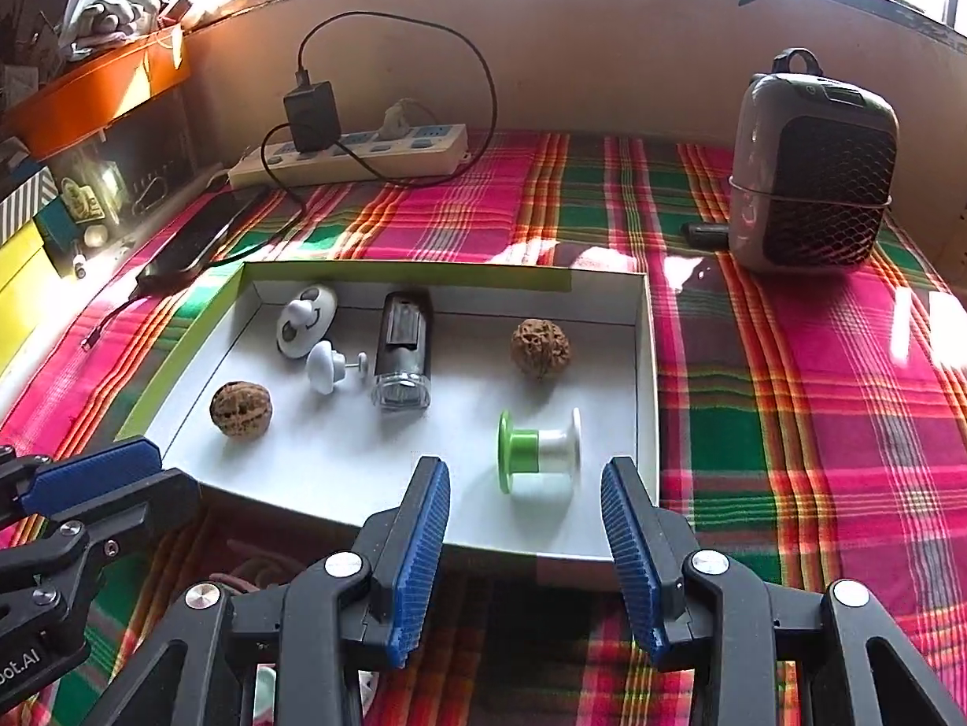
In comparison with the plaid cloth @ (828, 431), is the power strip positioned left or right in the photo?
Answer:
left
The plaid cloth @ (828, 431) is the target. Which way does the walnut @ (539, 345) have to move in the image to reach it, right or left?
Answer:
right
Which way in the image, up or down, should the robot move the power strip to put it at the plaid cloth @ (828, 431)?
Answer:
down
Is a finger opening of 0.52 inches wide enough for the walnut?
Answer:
no
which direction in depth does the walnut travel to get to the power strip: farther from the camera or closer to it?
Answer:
farther
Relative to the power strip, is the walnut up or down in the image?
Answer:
down
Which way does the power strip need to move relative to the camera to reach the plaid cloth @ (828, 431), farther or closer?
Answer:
closer
